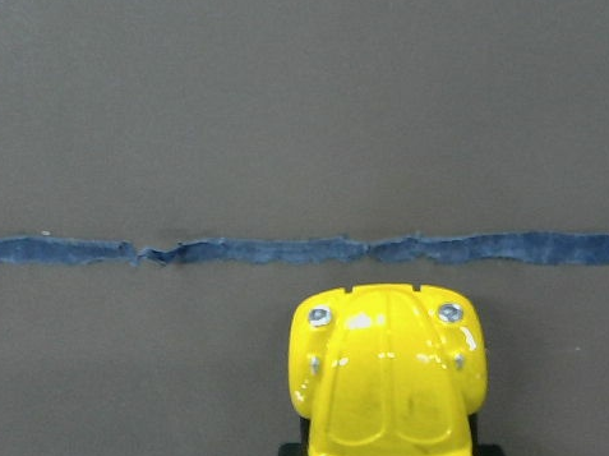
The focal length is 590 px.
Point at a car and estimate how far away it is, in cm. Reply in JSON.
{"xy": [388, 380], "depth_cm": 13.3}
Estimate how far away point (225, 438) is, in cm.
17.3
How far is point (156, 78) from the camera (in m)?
0.17
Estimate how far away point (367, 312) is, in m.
0.14
